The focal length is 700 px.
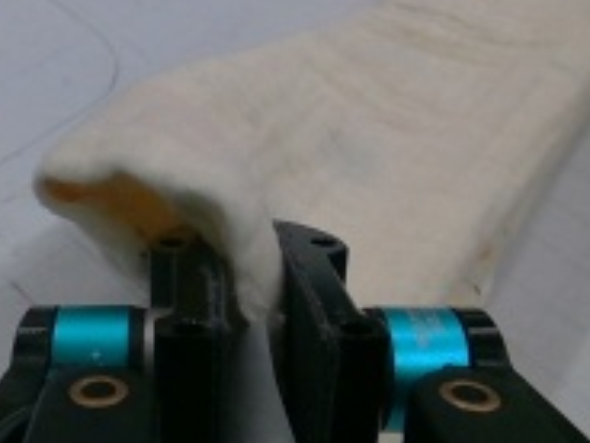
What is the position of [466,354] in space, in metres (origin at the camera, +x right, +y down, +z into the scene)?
(0.019, 0.015, 0.083)

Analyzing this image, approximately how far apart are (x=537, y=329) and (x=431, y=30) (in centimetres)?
10.2

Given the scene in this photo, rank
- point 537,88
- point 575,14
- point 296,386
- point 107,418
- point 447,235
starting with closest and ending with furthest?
point 107,418 < point 296,386 < point 447,235 < point 537,88 < point 575,14

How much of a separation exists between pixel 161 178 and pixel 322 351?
3.3 cm

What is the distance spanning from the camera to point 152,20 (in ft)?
0.767

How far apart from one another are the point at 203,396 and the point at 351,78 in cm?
14.3

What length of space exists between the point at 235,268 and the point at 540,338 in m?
0.113

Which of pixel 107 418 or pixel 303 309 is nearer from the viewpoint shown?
pixel 107 418

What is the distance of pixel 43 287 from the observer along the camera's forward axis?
15.4cm

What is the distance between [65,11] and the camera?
225 millimetres

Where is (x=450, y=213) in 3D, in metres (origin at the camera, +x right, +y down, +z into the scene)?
(0.038, -0.002, 0.184)

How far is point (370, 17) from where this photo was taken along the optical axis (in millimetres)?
232

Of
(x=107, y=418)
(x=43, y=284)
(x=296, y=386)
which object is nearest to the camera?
(x=107, y=418)

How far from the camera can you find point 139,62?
21.8 centimetres

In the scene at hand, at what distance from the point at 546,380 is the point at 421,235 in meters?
0.045

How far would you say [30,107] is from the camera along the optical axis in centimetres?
19.1

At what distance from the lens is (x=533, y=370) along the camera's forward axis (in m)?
0.178

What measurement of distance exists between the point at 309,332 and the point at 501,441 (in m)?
0.027

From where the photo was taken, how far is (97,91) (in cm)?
20.3

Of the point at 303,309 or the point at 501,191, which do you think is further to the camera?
the point at 501,191

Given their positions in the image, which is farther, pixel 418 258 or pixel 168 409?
pixel 418 258

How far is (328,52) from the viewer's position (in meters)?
0.211

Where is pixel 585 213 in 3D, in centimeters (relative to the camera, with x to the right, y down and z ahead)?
(8.4, -0.2, 22.4)
